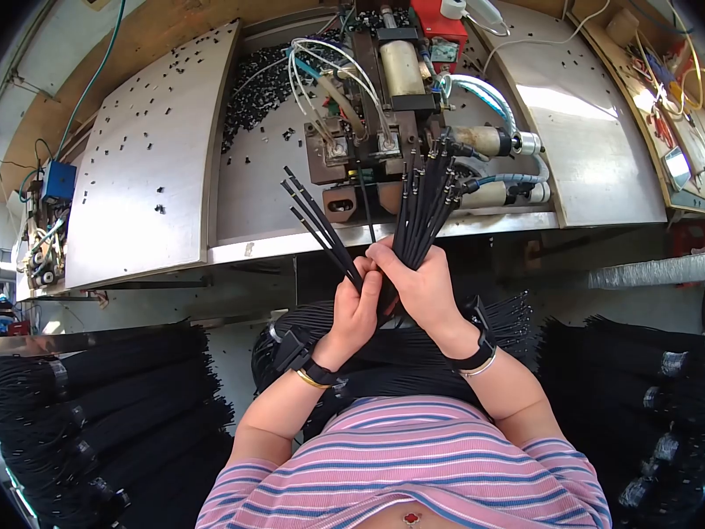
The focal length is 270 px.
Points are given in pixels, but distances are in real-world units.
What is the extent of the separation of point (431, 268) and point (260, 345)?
445 millimetres

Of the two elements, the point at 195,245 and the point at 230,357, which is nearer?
the point at 195,245

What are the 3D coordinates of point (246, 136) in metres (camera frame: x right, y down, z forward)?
(-0.213, -0.258, 0.471)

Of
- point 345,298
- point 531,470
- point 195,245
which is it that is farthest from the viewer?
point 195,245

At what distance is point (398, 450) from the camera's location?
216mm

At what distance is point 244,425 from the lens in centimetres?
33.8

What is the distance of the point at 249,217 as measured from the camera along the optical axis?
445mm

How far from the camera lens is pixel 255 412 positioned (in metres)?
0.343

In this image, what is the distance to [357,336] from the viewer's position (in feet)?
1.030

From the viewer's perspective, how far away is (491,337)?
0.908 feet

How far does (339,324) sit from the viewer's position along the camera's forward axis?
315 millimetres

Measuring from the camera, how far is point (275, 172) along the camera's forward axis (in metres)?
0.456

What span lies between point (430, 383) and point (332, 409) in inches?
7.07

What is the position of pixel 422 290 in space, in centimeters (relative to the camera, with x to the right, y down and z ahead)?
(7.0, 2.5, 26.1)

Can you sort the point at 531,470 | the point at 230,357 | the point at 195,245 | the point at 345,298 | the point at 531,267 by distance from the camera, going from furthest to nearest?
the point at 230,357 → the point at 531,267 → the point at 195,245 → the point at 345,298 → the point at 531,470

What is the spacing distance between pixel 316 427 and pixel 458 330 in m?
0.351

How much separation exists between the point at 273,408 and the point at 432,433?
0.224 meters

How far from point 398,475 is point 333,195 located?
0.940 feet

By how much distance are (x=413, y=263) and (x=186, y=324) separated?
31.93 inches

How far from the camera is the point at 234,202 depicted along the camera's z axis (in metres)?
0.451

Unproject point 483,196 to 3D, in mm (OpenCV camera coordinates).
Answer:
(150, -79, 278)

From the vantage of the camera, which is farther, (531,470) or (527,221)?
(527,221)

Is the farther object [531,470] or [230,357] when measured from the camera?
[230,357]
